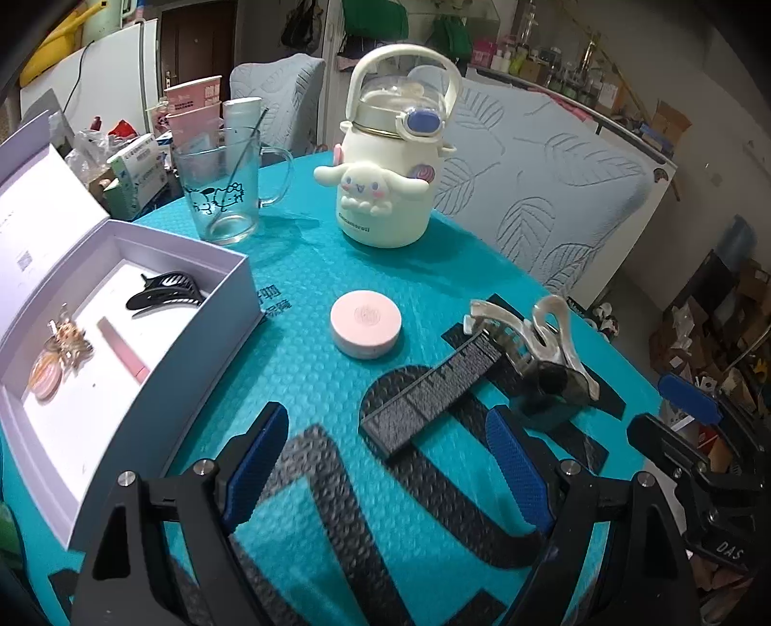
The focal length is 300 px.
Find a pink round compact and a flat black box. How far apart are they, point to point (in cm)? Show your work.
Pink round compact: at (364, 325), depth ≈ 20.1 cm
Flat black box: at (432, 389), depth ≈ 17.9 cm
Difference in the image plane ≈ 5.9 cm
Depth difference = 20.1 − 17.9 = 2.2 cm
Distance = √(difference in the image plane² + depth difference²) = √(5.9² + 2.2²) = 6.3 cm
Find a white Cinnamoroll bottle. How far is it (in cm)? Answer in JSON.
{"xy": [390, 178], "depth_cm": 20.6}
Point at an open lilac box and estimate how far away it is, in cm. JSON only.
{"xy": [158, 346], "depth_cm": 18.4}
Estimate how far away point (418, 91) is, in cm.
18.3
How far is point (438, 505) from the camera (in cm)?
15.0
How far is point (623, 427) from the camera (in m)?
0.184
